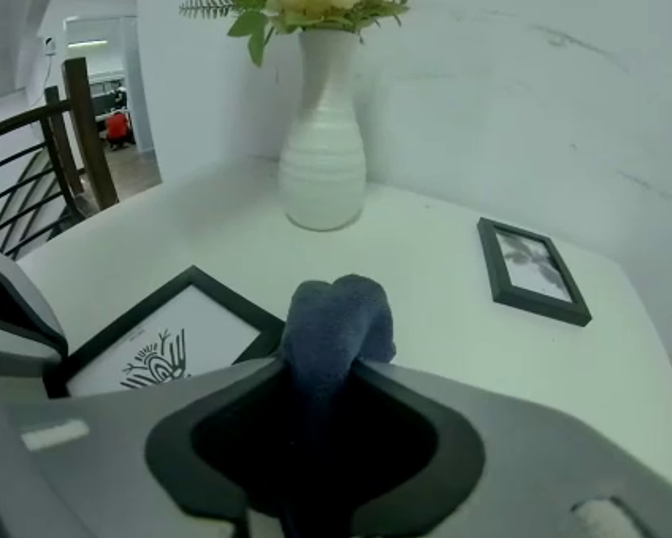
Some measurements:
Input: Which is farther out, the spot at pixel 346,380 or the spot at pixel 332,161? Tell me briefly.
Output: The spot at pixel 332,161.
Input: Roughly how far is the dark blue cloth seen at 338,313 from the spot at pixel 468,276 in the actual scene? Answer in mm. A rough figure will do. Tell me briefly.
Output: Estimated: 183 mm.
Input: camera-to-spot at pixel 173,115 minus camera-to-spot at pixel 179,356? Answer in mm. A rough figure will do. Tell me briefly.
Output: The spot at pixel 173,115 is farther by 364 mm.
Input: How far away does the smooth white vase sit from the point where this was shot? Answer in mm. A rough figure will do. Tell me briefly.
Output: About 216 mm from the camera.
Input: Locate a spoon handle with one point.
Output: I don't see a spoon handle.
